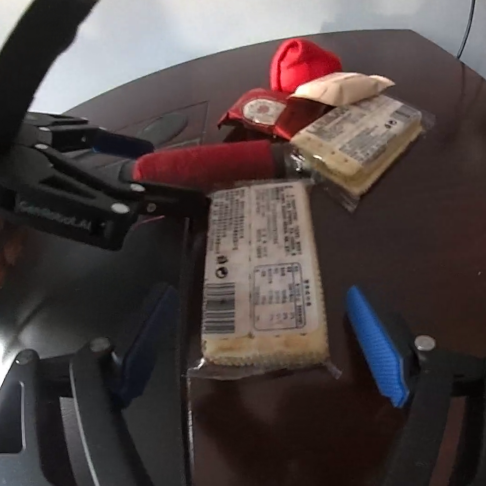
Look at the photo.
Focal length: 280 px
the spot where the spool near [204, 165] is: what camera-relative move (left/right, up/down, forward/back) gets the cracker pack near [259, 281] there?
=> 36 mm to the left, 62 mm up, 45 mm forward
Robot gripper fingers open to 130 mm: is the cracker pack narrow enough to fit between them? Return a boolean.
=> true
